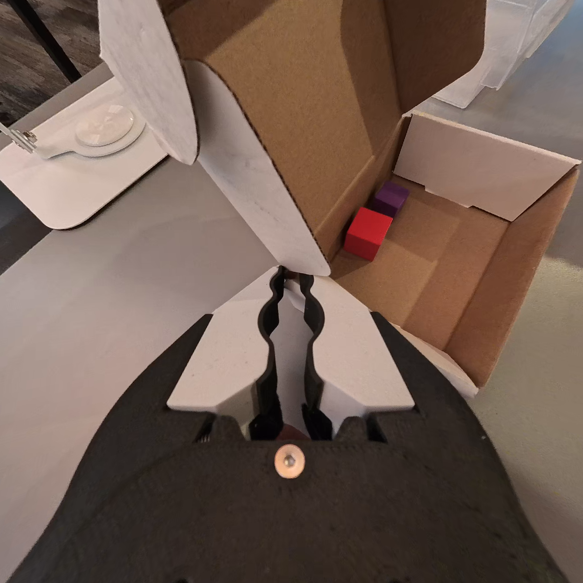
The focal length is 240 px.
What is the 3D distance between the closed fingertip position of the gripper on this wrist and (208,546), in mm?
127

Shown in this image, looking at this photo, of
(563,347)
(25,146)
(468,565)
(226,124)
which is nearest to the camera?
(468,565)

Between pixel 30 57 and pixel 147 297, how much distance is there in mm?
3070

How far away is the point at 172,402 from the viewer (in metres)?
0.064

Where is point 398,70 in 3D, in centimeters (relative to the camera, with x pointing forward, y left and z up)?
(15.3, -6.7, 13.8)

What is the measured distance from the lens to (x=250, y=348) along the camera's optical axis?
80 mm

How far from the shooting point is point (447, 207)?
0.667 ft

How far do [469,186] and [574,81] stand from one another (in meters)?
0.216

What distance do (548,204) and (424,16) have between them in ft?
0.418

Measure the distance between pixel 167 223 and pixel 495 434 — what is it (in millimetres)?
289

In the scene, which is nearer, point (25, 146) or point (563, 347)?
point (563, 347)

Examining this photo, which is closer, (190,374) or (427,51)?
(190,374)

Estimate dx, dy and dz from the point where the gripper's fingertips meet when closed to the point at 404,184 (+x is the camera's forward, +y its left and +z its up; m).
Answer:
(0.063, -0.099, 0.078)

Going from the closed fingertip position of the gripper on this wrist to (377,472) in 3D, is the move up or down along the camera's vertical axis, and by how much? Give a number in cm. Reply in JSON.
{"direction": "down", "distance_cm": 5.1}

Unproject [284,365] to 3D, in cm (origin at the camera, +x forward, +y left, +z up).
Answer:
(17.0, 0.5, -5.2)

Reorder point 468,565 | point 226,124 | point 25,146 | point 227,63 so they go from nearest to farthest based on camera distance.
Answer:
point 468,565
point 226,124
point 227,63
point 25,146

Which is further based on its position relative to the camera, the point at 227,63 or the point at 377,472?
the point at 227,63

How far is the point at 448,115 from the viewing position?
249 millimetres

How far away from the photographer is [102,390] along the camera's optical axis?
0.569 ft

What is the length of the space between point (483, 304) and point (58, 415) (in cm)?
29.0

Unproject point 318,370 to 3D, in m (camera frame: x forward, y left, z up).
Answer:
(0.072, -0.008, -0.023)

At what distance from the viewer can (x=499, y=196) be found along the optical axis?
0.180 meters

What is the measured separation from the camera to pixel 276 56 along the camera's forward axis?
9.9cm

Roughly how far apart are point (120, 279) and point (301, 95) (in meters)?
0.193

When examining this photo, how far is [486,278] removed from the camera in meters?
0.167

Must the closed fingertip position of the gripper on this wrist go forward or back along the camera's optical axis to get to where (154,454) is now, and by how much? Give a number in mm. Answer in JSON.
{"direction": "back", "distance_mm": 98}

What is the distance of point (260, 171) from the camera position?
0.238 feet
